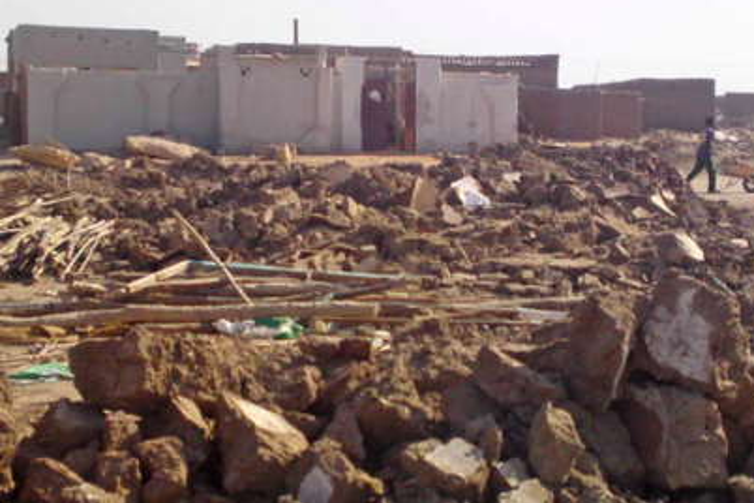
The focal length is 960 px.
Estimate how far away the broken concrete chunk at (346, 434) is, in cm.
441.8
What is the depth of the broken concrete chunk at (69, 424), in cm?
439.5
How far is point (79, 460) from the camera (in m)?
4.211
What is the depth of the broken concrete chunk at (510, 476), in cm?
432.8
